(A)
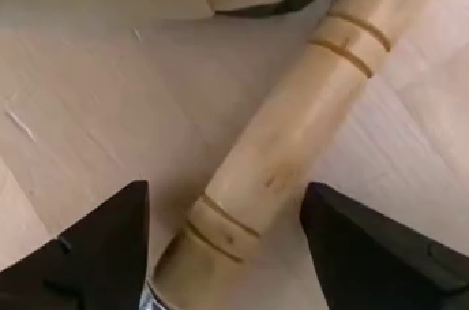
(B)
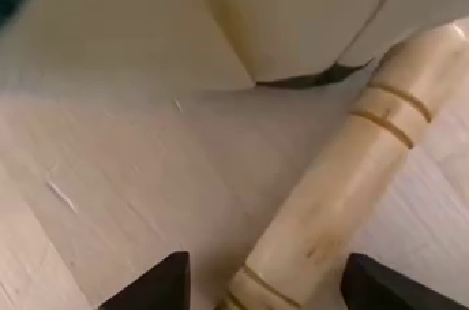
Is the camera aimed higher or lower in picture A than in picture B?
Lower
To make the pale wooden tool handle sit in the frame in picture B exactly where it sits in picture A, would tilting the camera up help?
No
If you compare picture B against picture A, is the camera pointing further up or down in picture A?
Down
